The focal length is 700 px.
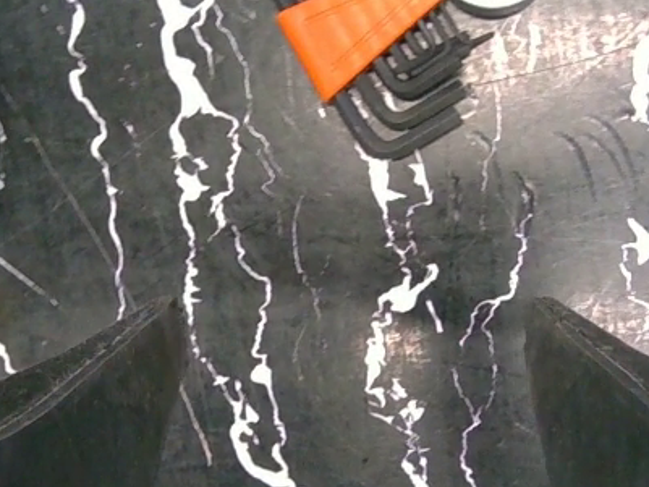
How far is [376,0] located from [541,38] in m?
0.053

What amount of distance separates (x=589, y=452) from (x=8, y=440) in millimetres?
82

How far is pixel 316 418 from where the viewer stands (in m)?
0.246

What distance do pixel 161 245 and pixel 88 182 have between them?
0.034m

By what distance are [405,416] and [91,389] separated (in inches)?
6.12

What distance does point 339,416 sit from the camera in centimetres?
24.4

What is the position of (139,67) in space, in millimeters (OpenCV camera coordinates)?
(-62, -60, 240)

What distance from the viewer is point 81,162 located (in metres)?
0.249

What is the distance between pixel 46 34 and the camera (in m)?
0.245

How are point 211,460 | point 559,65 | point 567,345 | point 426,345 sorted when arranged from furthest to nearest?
point 211,460, point 426,345, point 559,65, point 567,345

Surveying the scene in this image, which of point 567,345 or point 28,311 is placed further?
point 28,311

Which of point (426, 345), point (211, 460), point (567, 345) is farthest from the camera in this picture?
point (211, 460)

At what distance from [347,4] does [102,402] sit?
0.150 meters

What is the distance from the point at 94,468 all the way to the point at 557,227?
0.164 metres

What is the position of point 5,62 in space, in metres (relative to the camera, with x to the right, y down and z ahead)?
(-0.111, -0.064, 0.249)

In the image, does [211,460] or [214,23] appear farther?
[211,460]

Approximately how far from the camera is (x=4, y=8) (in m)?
0.247

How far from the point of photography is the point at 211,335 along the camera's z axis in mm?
249

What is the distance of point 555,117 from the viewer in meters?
0.216

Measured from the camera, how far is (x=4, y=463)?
0.257 feet

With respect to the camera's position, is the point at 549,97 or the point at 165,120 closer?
the point at 549,97

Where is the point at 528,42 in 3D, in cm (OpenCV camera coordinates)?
(6.4, -6.3, 21.5)

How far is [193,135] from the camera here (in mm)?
240
